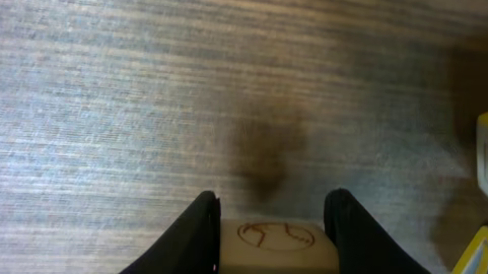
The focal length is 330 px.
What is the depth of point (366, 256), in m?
0.060
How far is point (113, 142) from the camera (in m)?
0.101
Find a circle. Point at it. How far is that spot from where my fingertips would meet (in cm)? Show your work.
Where the fingertips would meet: pixel (273, 208), depth ≈ 9.5 cm
Circle: pixel (272, 236), depth ≈ 8.1 cm
Ahead = object depth - fingertip depth = 8.1 - 9.5 = -1.4 cm
Right of the fingertips ≈ 0.0 cm
Down from the fingertips ≈ 0.2 cm
Total distance = √(ahead² + right² + down²) = √((-1.4)² + 0.0² + 0.2²) = 1.4 cm
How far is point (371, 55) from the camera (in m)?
0.098
